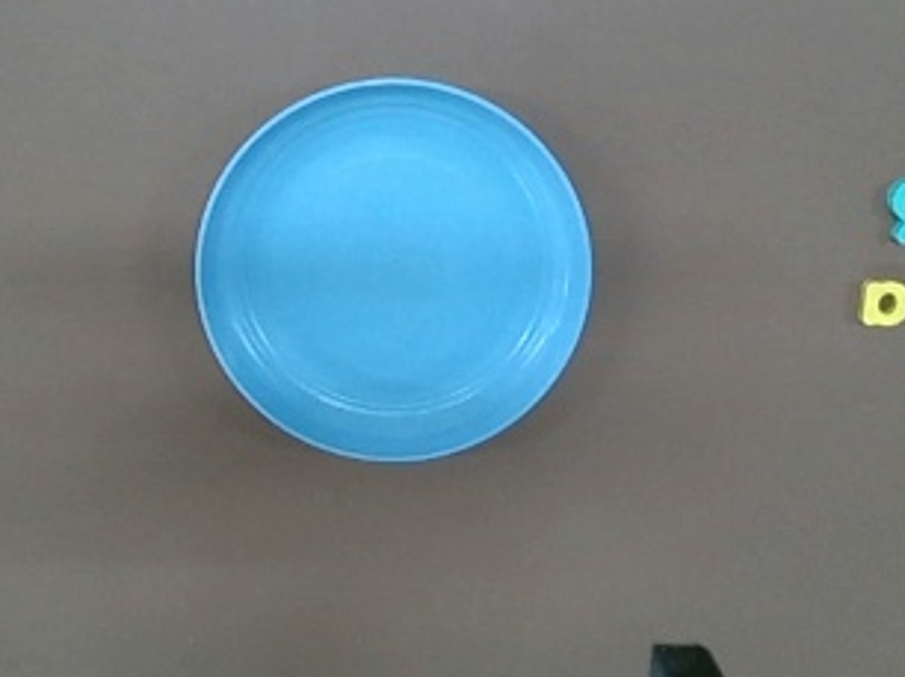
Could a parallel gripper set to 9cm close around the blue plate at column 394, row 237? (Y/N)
N
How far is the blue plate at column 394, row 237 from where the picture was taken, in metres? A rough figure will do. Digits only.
0.59
